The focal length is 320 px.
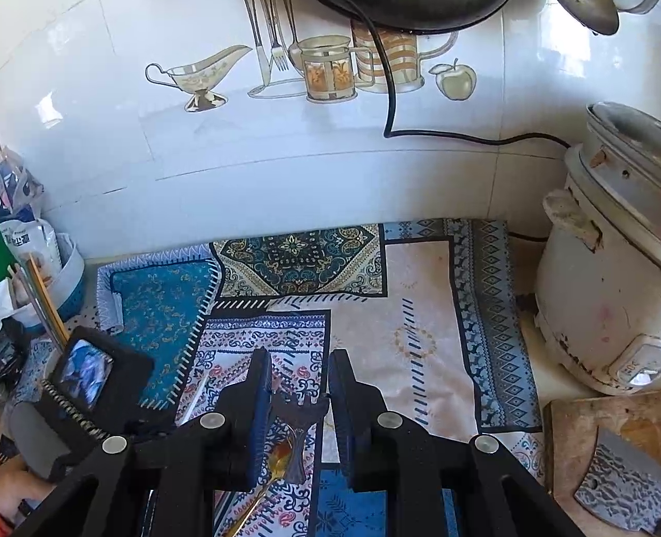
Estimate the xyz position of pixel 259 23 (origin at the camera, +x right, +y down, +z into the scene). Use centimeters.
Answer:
(-6.5, -25.5, 25.3)

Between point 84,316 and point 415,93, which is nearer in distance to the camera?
point 415,93

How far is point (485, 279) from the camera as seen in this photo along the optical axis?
0.373 m

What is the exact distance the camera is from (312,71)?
292 millimetres

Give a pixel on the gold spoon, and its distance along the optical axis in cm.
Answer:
(276, 460), 26.8 cm

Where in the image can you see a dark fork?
(298, 417)

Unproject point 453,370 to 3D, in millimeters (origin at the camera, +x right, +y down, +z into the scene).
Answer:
(138, 110, 322)

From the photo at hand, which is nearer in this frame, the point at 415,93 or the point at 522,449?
the point at 522,449

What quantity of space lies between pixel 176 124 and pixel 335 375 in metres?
0.365

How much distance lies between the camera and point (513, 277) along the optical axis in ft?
1.185

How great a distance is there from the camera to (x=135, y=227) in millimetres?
441

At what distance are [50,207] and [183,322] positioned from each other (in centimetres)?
35.3

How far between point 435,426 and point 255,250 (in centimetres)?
32.2

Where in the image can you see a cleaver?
(625,488)

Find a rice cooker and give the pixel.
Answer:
(625, 270)

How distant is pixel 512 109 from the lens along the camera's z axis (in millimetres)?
296

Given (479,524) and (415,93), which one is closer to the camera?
(479,524)

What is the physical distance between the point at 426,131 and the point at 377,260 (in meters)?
0.189

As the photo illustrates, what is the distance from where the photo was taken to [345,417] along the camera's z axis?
0.279 ft

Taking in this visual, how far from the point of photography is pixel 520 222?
39.6cm

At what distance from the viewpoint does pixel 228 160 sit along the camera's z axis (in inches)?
14.47
